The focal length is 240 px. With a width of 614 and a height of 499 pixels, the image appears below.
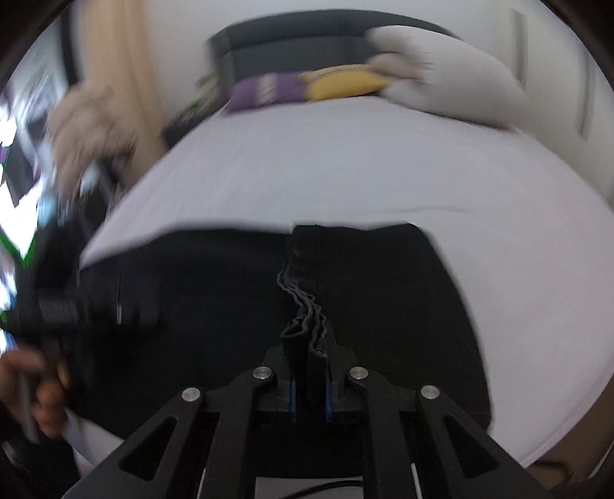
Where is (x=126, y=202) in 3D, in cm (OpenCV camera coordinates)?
(-42.4, -14.9, 42.3)

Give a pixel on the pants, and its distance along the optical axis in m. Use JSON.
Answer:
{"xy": [384, 292], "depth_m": 0.196}

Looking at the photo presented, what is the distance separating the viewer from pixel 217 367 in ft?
0.537

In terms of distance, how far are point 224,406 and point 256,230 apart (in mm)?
222

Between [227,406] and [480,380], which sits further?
[480,380]

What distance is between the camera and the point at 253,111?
0.823 m

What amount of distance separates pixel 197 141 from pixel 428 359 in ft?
2.639

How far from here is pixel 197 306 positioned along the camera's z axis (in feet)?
0.673

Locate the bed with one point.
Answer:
(345,161)

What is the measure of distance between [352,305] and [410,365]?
66mm

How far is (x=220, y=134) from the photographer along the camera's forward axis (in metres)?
0.633

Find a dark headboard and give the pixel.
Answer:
(307, 35)

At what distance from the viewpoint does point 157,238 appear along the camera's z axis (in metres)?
0.272

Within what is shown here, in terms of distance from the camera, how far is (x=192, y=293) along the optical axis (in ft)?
0.703

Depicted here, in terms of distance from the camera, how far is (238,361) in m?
0.165

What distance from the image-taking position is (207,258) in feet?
0.784

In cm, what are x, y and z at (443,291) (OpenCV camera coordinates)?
(12.3, 2.4, 19.3)

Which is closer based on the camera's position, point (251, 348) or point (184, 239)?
point (251, 348)

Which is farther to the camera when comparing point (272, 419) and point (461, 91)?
point (461, 91)

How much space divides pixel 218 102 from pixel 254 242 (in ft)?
5.972
